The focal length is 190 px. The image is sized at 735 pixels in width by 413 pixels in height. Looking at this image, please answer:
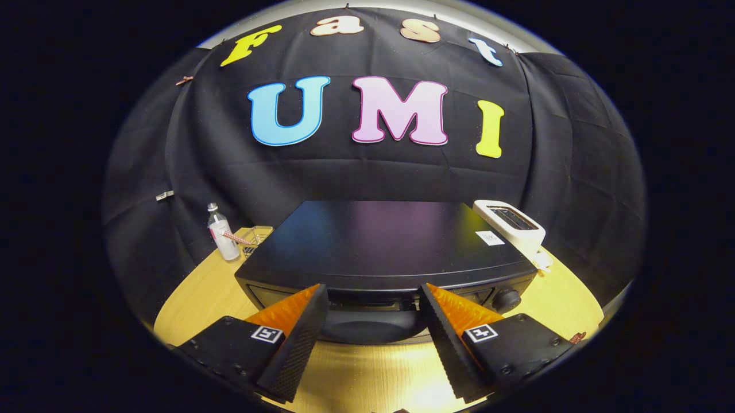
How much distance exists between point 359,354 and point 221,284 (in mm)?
363

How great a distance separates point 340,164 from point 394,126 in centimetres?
24.6

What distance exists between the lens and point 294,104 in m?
0.506

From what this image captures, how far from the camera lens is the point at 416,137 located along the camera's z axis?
61.1 centimetres

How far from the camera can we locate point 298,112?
524 millimetres

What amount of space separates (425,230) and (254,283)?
0.650 ft

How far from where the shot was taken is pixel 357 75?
0.488 meters

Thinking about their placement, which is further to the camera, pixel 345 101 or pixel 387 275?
pixel 345 101

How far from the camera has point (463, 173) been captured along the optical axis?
68.5 centimetres

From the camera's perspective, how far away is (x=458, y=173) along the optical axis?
0.682m

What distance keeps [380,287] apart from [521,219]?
0.384m

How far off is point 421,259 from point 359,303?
0.073 metres

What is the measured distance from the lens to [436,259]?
16.8 cm

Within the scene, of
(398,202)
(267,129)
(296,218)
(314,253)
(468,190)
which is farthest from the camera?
(468,190)

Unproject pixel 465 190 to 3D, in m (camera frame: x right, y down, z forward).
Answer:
(0.389, -0.113, 0.718)

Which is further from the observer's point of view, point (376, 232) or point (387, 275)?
point (376, 232)

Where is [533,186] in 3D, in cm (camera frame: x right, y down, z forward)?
(86.5, -17.4, 73.2)

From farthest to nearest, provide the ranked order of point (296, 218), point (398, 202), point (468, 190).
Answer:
point (468, 190)
point (398, 202)
point (296, 218)

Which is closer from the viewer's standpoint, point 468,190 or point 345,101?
point 345,101

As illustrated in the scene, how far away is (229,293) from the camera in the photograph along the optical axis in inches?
11.31

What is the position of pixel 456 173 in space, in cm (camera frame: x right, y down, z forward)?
(33.2, -18.6, 68.2)

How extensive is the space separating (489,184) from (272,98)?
3.193ft

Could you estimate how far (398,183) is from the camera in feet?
2.214
